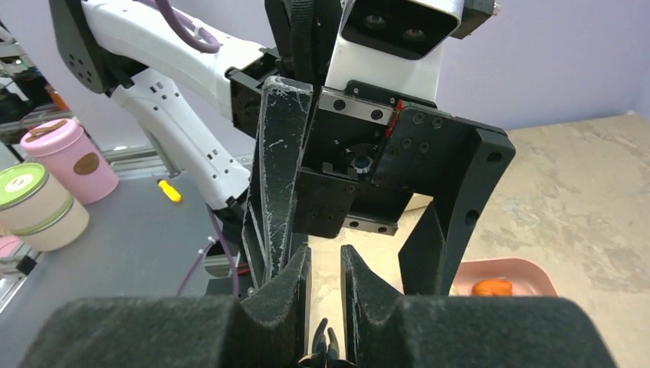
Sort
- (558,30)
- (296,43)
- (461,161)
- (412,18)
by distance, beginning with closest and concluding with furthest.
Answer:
(412,18) < (461,161) < (296,43) < (558,30)

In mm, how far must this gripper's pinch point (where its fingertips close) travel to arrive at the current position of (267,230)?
30

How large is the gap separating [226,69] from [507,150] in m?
0.228

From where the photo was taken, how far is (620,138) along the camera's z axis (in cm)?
65.2

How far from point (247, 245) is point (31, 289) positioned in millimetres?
662

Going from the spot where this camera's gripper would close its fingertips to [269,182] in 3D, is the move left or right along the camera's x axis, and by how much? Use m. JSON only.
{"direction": "left", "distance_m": 0.027}

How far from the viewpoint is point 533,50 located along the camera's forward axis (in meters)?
0.636

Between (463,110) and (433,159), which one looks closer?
(433,159)

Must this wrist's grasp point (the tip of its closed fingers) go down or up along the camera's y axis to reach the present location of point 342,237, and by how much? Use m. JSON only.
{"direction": "down", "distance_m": 0.059}

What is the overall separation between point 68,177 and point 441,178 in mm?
811

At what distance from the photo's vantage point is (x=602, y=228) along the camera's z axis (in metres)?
0.514

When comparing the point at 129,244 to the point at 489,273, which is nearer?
the point at 489,273

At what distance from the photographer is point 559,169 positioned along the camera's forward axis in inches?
24.26

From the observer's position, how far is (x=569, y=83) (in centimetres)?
67.9

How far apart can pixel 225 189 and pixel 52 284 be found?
1.417 feet

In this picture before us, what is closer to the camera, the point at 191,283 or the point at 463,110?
the point at 191,283

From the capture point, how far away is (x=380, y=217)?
225 mm

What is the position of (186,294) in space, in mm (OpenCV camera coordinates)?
(-236, 173, 541)

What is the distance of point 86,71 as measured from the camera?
0.370 m

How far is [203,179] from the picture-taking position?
0.448 metres

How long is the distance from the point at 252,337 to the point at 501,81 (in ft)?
2.535

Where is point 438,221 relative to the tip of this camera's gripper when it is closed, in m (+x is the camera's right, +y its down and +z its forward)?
(0.061, -0.008, 0.037)

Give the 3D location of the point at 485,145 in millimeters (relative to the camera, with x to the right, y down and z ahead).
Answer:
(75, -21, 160)

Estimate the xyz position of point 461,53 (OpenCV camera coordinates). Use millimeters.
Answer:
(252, -261, 639)

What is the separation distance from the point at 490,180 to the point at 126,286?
619 millimetres

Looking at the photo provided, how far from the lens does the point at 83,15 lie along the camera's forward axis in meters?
0.318

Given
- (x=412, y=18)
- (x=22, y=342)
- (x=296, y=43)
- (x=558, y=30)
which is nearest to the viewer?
(x=412, y=18)
